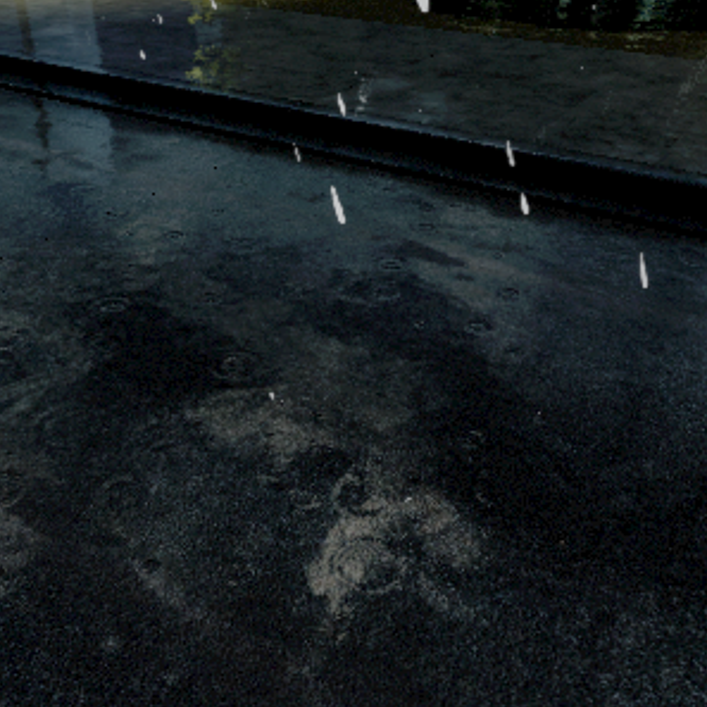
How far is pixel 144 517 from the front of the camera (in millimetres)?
3323

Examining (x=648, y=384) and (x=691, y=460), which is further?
(x=648, y=384)

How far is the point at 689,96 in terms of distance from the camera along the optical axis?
9403mm

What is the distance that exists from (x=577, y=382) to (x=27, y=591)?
316cm

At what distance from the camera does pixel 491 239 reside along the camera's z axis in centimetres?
629

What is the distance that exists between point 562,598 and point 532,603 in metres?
0.14

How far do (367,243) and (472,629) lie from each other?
3732 mm

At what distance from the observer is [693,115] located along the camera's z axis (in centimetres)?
869

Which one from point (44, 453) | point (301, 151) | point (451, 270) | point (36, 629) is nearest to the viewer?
point (36, 629)

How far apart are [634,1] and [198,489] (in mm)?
15413

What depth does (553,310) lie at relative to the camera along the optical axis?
5.28 meters

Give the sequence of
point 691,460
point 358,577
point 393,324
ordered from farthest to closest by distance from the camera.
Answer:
1. point 393,324
2. point 691,460
3. point 358,577

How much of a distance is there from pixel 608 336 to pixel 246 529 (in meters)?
2.82

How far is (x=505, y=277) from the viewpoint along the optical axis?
570 cm

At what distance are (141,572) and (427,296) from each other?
3.00 m

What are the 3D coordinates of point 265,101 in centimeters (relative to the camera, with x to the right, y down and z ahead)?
(-99, -267, 855)

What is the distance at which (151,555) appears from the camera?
3.13 m

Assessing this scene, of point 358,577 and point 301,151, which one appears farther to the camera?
point 301,151

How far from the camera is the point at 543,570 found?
322 cm

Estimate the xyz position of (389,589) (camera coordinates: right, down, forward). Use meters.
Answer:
(0.14, 0.98, 3.06)

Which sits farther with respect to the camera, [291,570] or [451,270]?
[451,270]

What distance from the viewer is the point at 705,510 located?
3.62 metres

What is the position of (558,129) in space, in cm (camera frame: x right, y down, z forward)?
(198, -215, 805)
